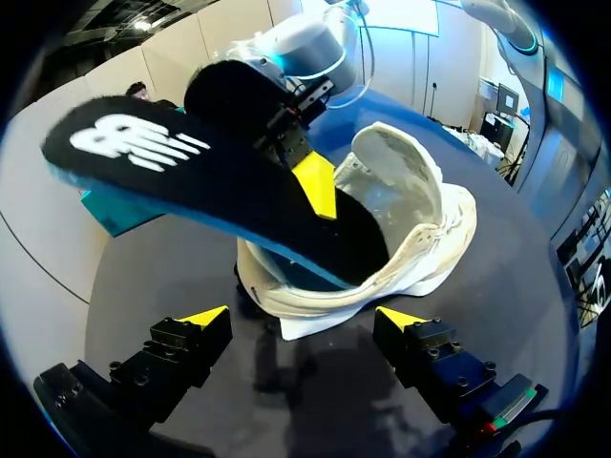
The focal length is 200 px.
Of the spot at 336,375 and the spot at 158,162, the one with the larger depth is the spot at 336,375.
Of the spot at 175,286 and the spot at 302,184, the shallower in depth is the spot at 302,184.
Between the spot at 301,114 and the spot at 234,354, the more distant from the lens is the spot at 234,354.
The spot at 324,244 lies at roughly 11 cm from the camera.
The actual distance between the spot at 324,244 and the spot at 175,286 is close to 24 cm.
